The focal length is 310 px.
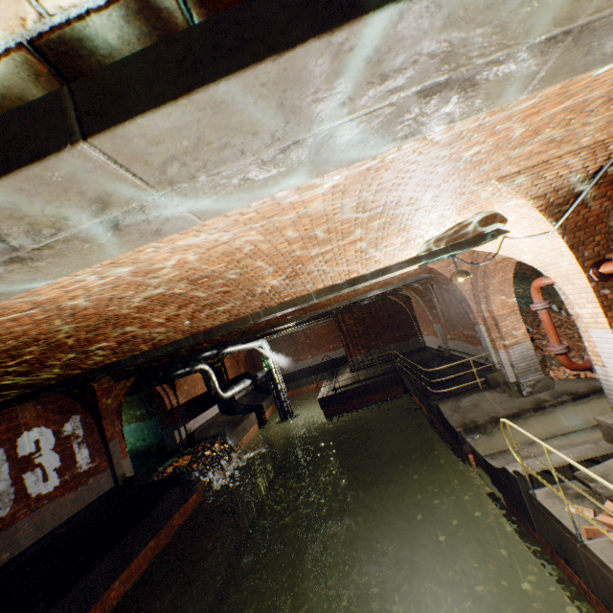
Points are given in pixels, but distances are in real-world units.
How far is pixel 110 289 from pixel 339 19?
308 centimetres

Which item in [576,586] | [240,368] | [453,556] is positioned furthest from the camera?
[240,368]

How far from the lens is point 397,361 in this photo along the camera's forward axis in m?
19.4

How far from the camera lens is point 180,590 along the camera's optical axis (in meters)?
9.83

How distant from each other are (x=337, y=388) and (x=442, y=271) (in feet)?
37.2

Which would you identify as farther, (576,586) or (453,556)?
(453,556)

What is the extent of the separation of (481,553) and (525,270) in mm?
11056

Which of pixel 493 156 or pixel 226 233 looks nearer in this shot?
pixel 226 233

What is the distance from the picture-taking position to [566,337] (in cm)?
1078

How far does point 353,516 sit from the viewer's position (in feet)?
48.2

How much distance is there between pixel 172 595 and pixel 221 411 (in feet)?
37.9

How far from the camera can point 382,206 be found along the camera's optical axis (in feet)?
10.7

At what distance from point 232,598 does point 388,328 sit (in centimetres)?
1506

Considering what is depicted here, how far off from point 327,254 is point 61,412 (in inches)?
446

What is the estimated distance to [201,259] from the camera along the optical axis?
2.98m

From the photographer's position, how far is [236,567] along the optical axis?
12.7m

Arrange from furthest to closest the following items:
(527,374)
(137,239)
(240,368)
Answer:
(240,368) → (527,374) → (137,239)

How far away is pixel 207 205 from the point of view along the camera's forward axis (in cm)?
111

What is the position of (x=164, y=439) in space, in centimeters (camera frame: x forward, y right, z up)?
(1647, -764, -713)

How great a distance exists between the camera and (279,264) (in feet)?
13.6

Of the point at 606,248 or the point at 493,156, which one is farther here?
the point at 606,248

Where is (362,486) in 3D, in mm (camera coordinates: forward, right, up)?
(16359, 2991, -9586)

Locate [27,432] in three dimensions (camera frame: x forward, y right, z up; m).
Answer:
(9.16, -8.35, -3.77)
